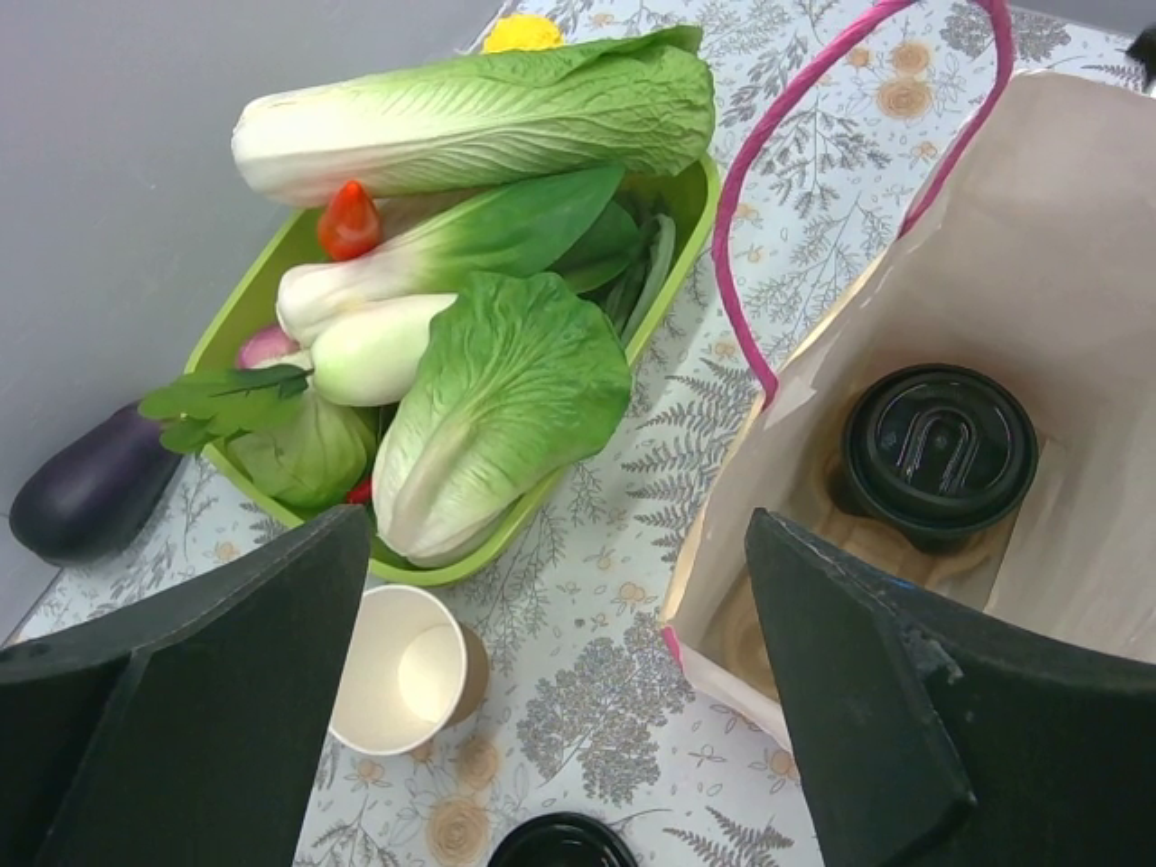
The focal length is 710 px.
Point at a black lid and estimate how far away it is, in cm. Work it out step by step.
Pixel: (560, 839)
Edges: (504, 839), (620, 839)
Size in the image = 620 - 504 = 116 px
True size ≈ 6.4 cm
Depth = focal length * true size / size in the image = 710 * 6.4 / 116 = 39.2 cm
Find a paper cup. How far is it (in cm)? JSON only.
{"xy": [416, 676], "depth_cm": 46.4}
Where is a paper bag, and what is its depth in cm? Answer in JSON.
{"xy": [1017, 280], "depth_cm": 29.6}
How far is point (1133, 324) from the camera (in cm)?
27.1
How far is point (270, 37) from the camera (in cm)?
51.0
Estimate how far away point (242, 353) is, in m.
0.499
